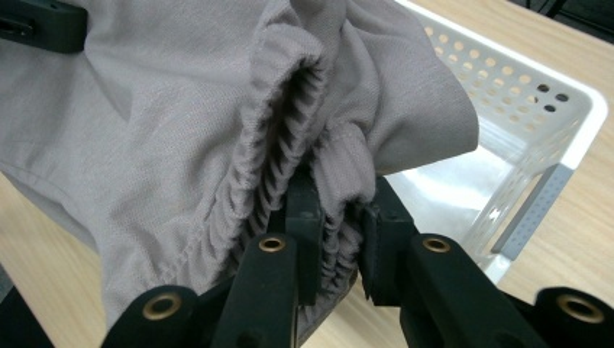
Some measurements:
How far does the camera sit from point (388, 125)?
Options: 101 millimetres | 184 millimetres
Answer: 101 millimetres
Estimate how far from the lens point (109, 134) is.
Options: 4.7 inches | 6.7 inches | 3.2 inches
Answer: 6.7 inches
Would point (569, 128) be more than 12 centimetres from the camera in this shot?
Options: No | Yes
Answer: Yes
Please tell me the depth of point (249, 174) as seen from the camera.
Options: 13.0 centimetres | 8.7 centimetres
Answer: 8.7 centimetres
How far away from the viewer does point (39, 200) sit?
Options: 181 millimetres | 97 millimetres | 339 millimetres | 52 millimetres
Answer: 181 millimetres
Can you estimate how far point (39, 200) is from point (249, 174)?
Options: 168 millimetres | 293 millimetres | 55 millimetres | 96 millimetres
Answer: 168 millimetres
